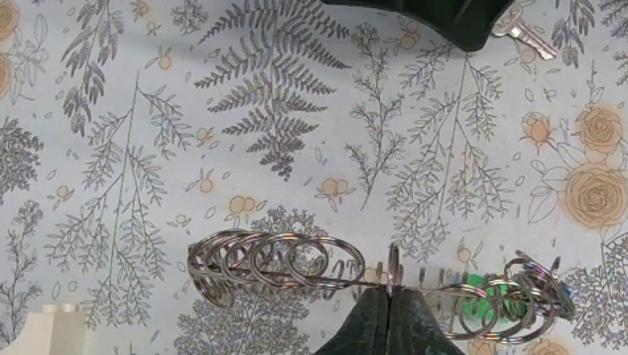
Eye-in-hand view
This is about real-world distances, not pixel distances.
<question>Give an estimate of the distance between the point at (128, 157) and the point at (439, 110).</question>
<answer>20.4 cm</answer>
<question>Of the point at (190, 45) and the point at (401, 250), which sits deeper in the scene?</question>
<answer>the point at (190, 45)</answer>
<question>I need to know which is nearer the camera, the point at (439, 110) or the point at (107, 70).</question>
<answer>the point at (439, 110)</answer>
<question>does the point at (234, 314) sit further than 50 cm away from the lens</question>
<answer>no</answer>
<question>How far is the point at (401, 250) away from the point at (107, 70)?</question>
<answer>23.0 cm</answer>
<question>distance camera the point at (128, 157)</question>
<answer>39.4 cm</answer>
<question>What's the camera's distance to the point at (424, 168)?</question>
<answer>35.0 cm</answer>
